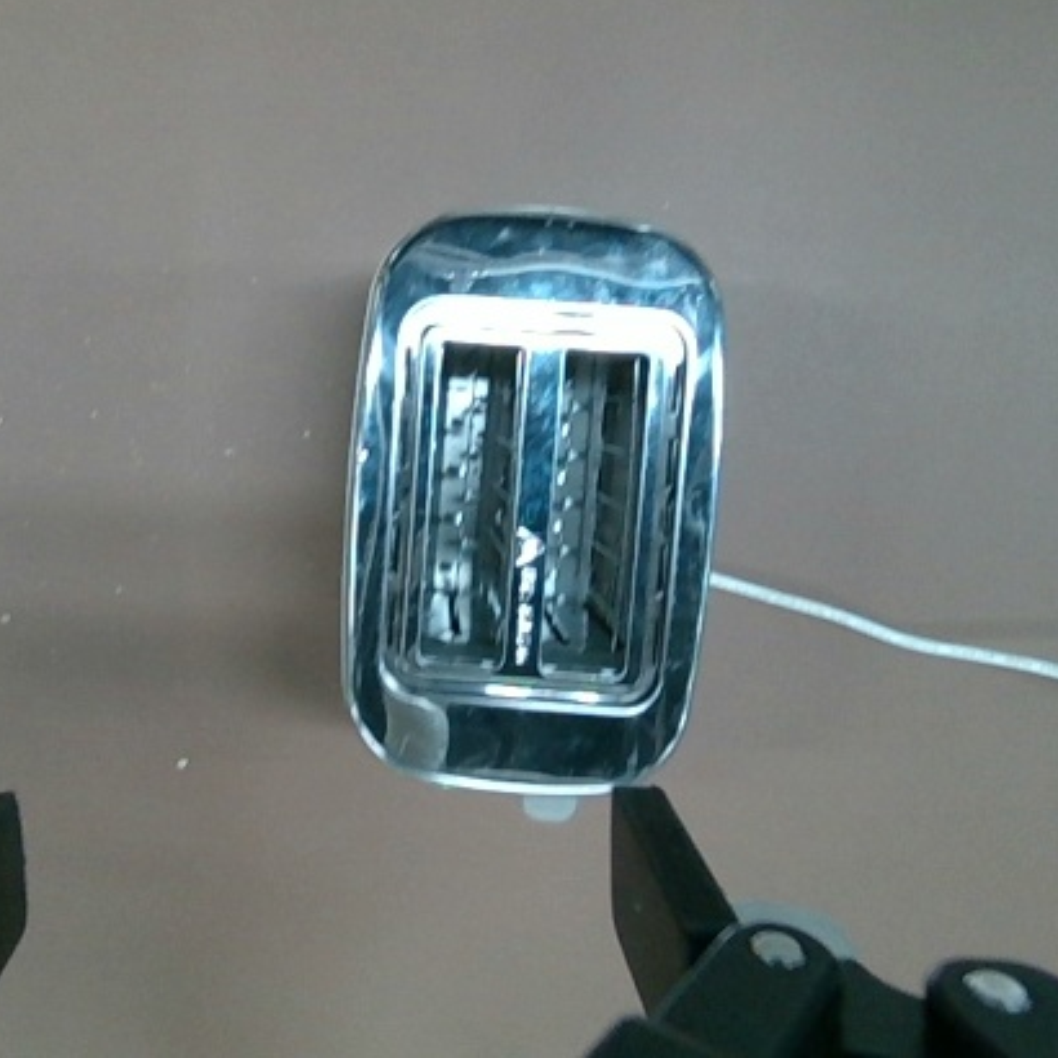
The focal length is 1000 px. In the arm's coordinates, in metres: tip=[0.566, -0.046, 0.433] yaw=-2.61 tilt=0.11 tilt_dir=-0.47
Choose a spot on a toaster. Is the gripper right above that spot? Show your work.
Toaster: at (538, 496)
Going straight down, the gripper lands at: (388, 566)
Error right in the image: about 0.063 m
Error up in the image: about 0.029 m
Image right, in the arm's axes = (cos(yaw), sin(yaw)) = (cos(-2.61), sin(-2.61)) = (-0.862, -0.507)
Image up, in the arm's axes = (-sin(yaw), cos(yaw)) = (0.507, -0.862)
Move = error right * image right + error up * image up = 0.063 * (-0.862, -0.507) + 0.029 * (0.507, -0.862) = (-0.040, -0.057) m
Target = tip + move = (0.566, -0.046) + (-0.040, -0.057) = (0.526, -0.103) m
Distance to move = sqrt((-0.040)^2 + (-0.057)^2) = 0.070 m
Lined up (within 0.02 m)? 0.070 >= 0.02, so no
